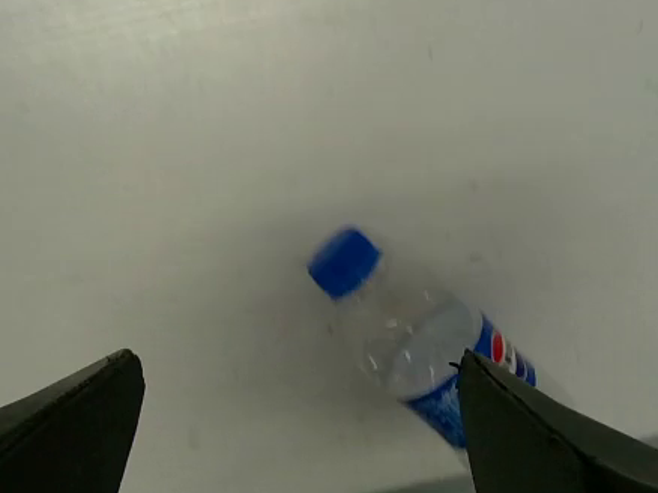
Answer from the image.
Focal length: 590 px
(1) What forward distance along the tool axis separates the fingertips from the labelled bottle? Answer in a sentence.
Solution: That'd be 86 mm.
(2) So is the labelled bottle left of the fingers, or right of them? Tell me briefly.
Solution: Right, that's it.
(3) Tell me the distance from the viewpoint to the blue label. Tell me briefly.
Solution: About 268 mm.
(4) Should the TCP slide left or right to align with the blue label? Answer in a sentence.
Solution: Pretty sure it's right.
